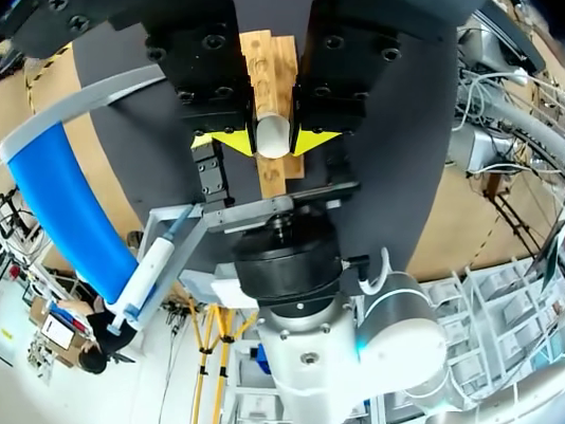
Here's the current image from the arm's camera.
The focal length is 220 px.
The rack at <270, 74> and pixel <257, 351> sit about 189.2 centimeters from each other.
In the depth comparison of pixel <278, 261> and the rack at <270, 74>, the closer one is pixel <278, 261>.
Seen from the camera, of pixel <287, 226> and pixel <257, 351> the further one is pixel <257, 351>.
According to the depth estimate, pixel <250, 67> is 21.6 centimeters from the camera.
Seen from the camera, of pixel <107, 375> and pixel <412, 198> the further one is pixel <107, 375>.
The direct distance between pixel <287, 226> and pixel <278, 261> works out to 3.1 centimeters.
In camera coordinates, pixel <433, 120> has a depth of 31.8 centimeters.
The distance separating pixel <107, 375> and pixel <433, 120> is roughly 351.5 centimeters.
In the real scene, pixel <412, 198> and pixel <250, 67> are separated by 40.3 centimeters, point to point.
